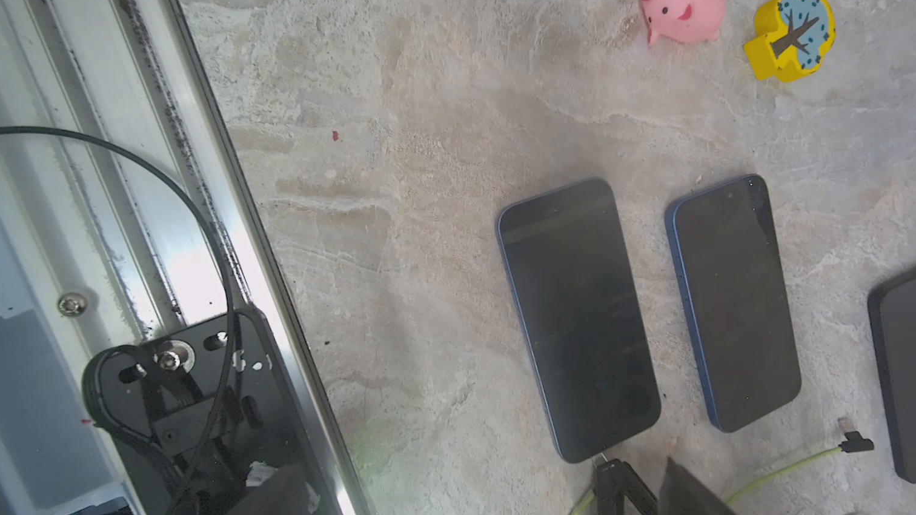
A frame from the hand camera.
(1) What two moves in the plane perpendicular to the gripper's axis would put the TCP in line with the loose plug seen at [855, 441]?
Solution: Right by 25.1 cm; down by 14.5 cm.
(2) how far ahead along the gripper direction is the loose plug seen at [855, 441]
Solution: Approx. 12.6 cm.
